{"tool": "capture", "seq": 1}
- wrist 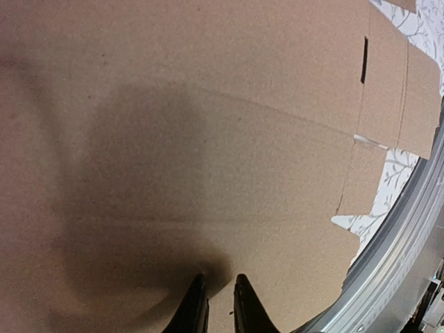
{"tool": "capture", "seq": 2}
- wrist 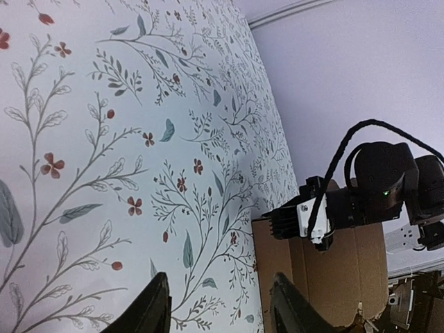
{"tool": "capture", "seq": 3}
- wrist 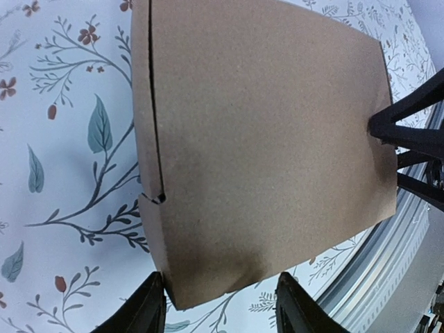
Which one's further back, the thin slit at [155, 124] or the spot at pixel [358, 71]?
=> Between the spot at pixel [358, 71] and the thin slit at [155, 124], the one that lies farther from the camera is the spot at pixel [358, 71].
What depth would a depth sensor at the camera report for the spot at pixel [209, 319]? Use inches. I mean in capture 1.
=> Relative to the camera, the spot at pixel [209, 319] sits at a depth of 4.0 inches.
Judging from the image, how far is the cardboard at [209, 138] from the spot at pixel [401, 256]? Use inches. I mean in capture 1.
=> The cardboard at [209, 138] and the spot at pixel [401, 256] sit about 10.6 inches from each other.
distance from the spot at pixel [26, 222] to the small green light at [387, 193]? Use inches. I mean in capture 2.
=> The distance of the spot at pixel [26, 222] from the small green light at [387, 193] is about 11.1 inches.
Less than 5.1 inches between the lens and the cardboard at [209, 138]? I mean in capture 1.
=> yes
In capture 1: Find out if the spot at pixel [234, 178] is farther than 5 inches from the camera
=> no
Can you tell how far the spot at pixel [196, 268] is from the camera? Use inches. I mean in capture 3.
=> The picture puts the spot at pixel [196, 268] at a depth of 3.5 inches.
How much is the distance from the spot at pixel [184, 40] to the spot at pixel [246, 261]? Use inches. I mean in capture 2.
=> The direct distance between the spot at pixel [184, 40] and the spot at pixel [246, 261] works out to 11.4 inches.
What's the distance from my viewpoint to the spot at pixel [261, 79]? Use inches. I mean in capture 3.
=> The spot at pixel [261, 79] lies at roughly 3.5 inches from the camera.
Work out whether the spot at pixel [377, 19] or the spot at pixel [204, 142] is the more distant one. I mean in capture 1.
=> Given the spot at pixel [377, 19] and the spot at pixel [204, 142], the farther one from the lens is the spot at pixel [377, 19].
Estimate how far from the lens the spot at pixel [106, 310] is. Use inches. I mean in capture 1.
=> Along the camera's viewing axis, the spot at pixel [106, 310] is 3.1 inches out.
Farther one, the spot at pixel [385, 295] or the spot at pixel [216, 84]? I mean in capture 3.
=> Between the spot at pixel [385, 295] and the spot at pixel [216, 84], the more distant from the lens is the spot at pixel [385, 295].
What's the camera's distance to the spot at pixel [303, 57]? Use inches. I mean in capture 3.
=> Seen from the camera, the spot at pixel [303, 57] lies at a depth of 4.0 inches.
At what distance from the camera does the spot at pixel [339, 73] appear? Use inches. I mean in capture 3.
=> The spot at pixel [339, 73] has a depth from the camera of 4.7 inches.
